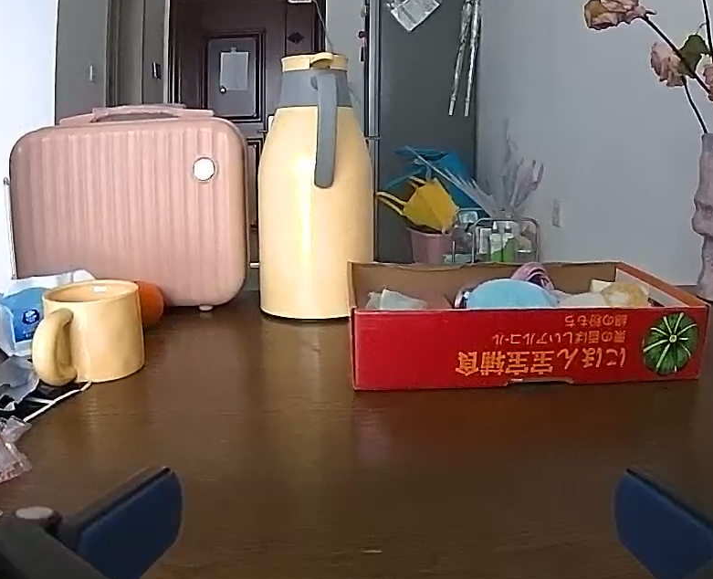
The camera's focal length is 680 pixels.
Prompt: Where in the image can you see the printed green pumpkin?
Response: column 671, row 342

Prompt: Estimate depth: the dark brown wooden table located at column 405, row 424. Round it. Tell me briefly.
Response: Close to 51 cm.

